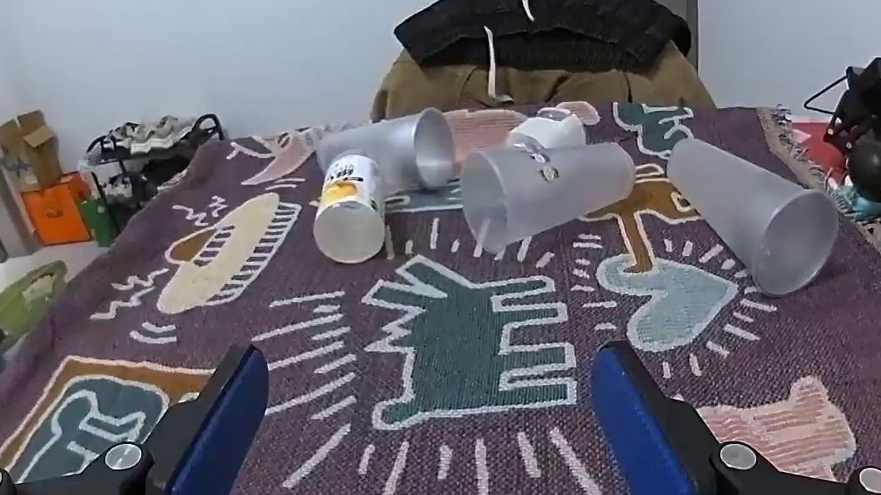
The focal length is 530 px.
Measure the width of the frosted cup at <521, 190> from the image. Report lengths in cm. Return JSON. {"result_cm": 7.1}
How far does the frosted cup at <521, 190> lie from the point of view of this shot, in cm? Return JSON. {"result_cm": 40.6}
